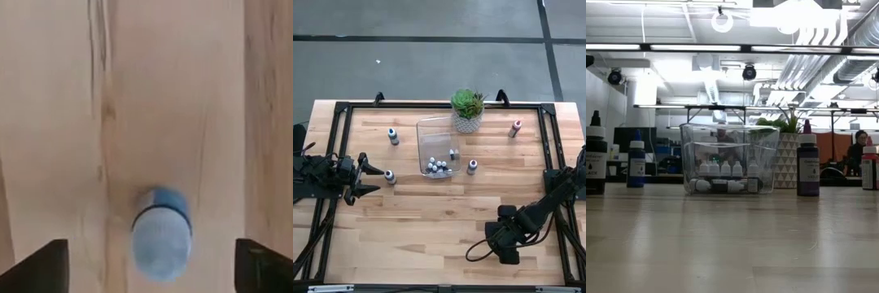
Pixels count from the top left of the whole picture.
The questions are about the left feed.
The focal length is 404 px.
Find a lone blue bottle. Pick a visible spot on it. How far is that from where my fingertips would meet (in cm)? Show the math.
Where the fingertips would meet: at (156, 255), depth ≈ 10.9 cm
Lone blue bottle: at (160, 231), depth ≈ 11.4 cm
Forward = object depth - fingertip depth = 11.4 - 10.9 = 0.5 cm
Right of the fingertips ≈ 0.1 cm
Down from the fingertips ≈ -0.6 cm
Straight-line distance = sqrt(forward^2 + right^2 + down^2) = sqrt(0.5^2 + 0.1^2 + (-0.6)^2) = 0.8 cm
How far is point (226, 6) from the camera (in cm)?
12.7
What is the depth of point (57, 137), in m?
0.142
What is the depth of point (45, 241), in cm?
15.1
